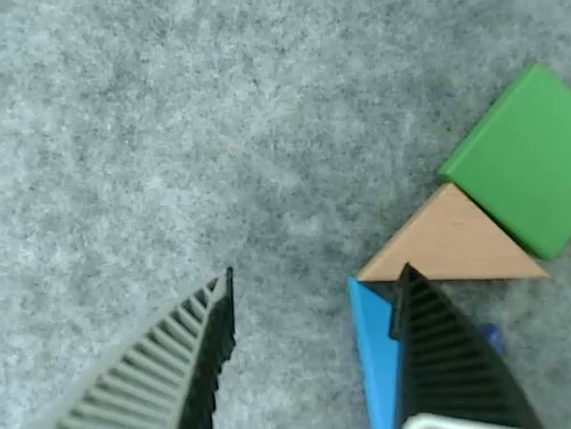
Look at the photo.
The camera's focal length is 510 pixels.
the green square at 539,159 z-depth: 124 mm
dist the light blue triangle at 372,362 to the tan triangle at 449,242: 37 mm
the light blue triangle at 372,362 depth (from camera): 131 mm
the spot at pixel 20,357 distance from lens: 142 mm
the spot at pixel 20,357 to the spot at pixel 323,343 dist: 84 mm
